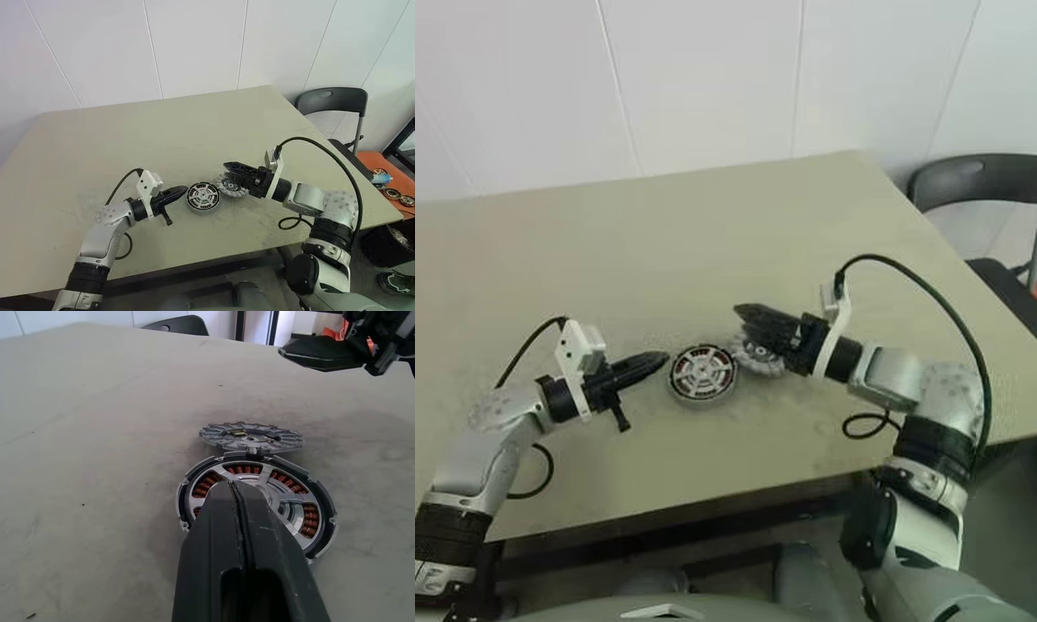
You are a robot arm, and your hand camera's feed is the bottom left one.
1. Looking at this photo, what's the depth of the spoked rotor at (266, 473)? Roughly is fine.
The spoked rotor at (266, 473) has a depth from the camera of 18 cm.
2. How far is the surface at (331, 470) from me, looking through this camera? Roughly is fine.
The distance from the camera to the surface at (331, 470) is 22 cm.
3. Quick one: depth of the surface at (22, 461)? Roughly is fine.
Relative to the camera, the surface at (22, 461) sits at a depth of 22 cm.
